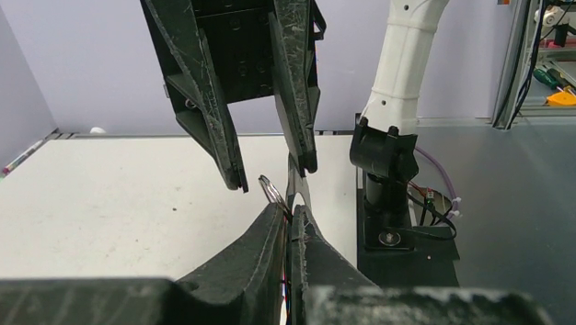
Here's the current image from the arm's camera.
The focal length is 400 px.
> Now find how far the spot at [417, 202] is from the spot at [41, 36].
(1) 135.3 cm (2) 85.2 cm
(2)
> What depth does the camera see the spot at [244, 143] at?
(1) 84.1 cm (2) 55.3 cm (3) 194.4 cm (4) 127.8 cm
(1)
> Quick one: depth of the spot at [417, 202]?
(1) 61.4 cm (2) 38.5 cm
(1)
